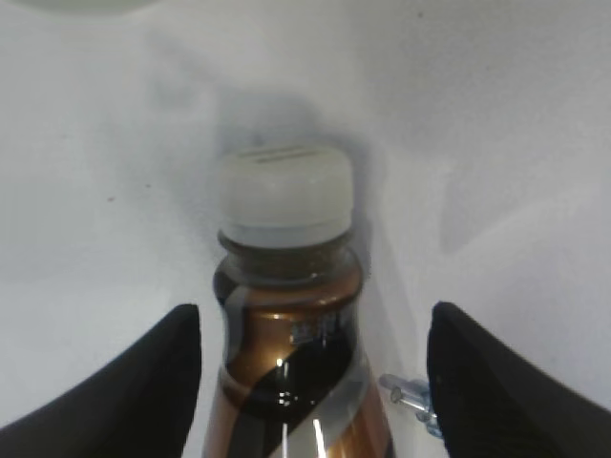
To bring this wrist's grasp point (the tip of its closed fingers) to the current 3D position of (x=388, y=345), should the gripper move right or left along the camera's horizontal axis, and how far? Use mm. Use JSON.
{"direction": "right", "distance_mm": 25}

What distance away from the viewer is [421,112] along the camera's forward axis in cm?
12.9

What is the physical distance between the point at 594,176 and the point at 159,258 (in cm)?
12.9

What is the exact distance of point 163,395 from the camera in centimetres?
9.3

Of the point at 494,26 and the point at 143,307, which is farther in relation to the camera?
the point at 143,307

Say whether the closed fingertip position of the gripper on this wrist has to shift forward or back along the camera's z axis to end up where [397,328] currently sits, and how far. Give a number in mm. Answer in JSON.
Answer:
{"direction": "forward", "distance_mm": 32}

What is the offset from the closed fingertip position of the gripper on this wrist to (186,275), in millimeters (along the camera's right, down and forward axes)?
(-39, -13, 23)

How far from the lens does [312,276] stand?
0.10m

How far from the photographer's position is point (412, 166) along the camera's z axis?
134mm

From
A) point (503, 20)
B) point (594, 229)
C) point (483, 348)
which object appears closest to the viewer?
point (483, 348)

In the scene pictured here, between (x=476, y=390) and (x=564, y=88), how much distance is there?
8.6 cm

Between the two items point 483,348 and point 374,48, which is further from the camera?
point 374,48

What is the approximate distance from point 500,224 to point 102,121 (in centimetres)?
11.7

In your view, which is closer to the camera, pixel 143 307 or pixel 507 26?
pixel 507 26

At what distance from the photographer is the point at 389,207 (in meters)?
0.14

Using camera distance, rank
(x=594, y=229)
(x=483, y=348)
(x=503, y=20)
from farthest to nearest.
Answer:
(x=594, y=229)
(x=503, y=20)
(x=483, y=348)

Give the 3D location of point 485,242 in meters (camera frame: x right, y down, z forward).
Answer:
(0.054, 0.009, 0.142)

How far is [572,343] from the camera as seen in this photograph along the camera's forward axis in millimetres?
156

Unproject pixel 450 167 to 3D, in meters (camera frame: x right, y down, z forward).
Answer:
(0.041, -0.013, 0.134)

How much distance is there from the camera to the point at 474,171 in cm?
13.5

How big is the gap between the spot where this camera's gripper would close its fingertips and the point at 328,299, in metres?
0.02

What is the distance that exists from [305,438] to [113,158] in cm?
8.8

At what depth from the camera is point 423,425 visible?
0.548 ft

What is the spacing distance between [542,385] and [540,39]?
8.8 centimetres

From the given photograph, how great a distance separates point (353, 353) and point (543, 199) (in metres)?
0.07

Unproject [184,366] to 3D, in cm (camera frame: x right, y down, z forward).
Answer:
(-2.7, 3.4, 10.4)

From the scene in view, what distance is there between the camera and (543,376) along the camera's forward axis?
84mm
